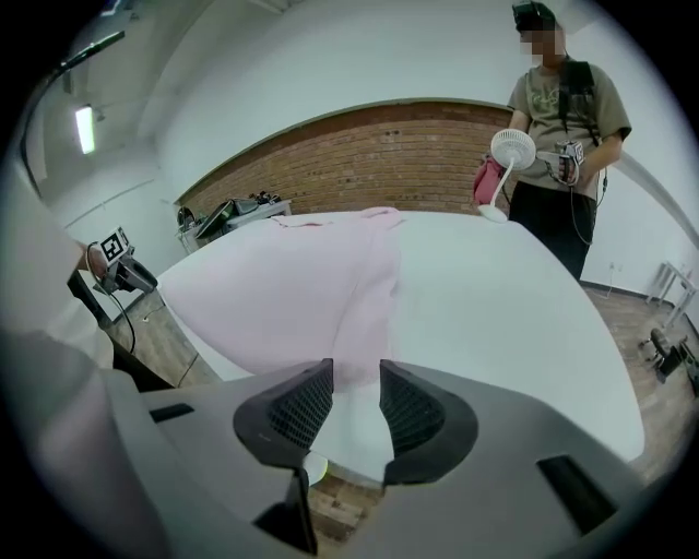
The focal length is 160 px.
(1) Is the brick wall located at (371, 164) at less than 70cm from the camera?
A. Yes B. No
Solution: B. No
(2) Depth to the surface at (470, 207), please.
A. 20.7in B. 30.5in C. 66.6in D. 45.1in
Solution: D. 45.1in
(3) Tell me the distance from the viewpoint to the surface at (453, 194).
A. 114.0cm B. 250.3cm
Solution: A. 114.0cm
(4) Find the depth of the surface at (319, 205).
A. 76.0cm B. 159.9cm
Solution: B. 159.9cm
